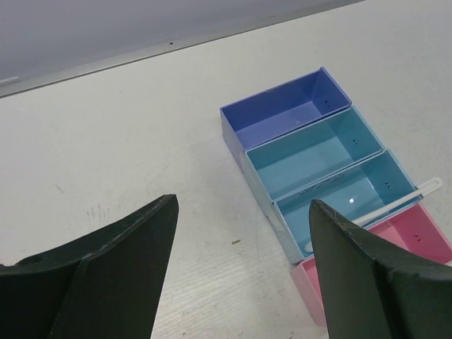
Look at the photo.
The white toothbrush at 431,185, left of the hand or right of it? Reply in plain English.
Easy: right.
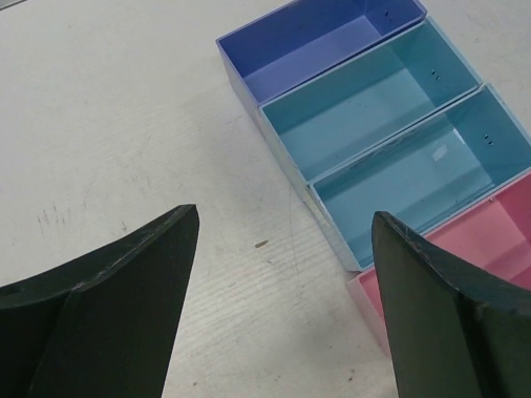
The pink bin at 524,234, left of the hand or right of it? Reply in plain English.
Easy: right.
